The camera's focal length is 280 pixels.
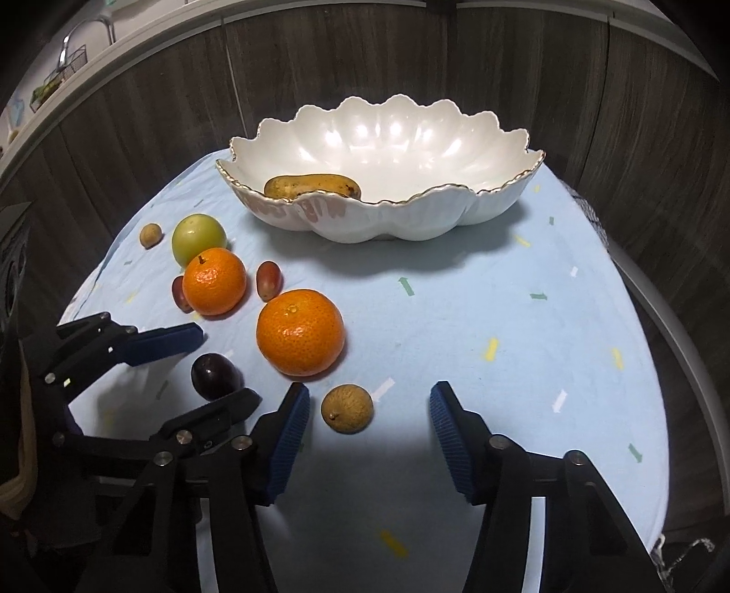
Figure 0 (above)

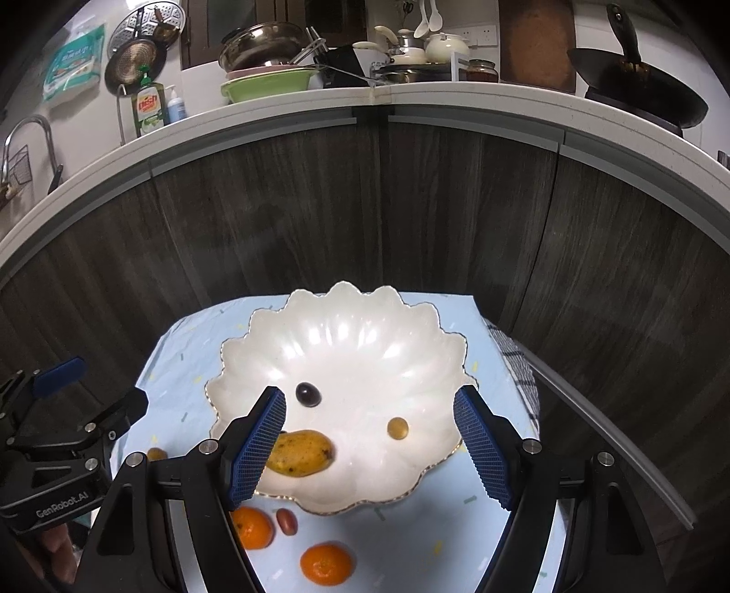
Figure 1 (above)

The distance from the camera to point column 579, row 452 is 35 cm.
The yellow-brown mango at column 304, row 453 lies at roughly 23 cm from the camera.
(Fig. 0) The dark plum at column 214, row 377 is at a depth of 12 cm.
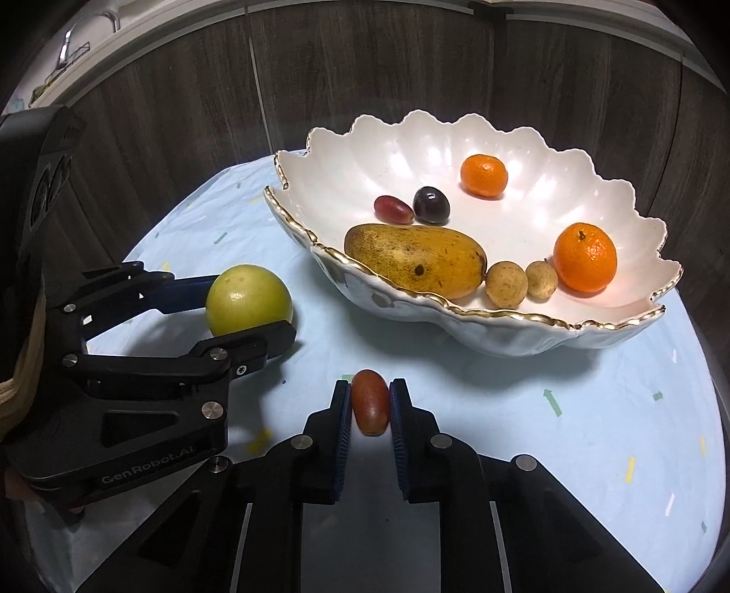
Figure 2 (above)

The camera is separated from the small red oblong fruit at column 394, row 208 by 19 cm.
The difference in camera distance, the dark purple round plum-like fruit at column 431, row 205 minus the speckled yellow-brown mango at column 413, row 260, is 7 cm.
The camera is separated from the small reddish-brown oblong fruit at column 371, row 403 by 11 cm.
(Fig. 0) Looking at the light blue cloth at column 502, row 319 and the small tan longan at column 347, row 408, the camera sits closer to the small tan longan.
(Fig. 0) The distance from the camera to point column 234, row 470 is 6 cm.
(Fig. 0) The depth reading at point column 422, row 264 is 19 cm.
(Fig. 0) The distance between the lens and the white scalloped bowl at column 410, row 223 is 15 cm.
